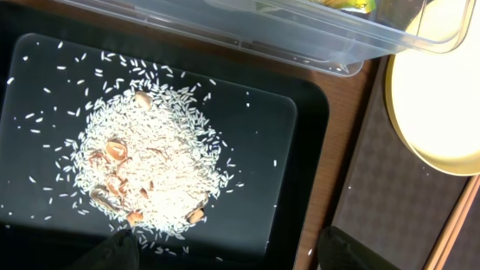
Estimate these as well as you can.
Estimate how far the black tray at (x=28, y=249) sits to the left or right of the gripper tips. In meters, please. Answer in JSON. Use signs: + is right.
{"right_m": -0.162}
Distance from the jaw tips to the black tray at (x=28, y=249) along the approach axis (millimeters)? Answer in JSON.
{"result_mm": 96}
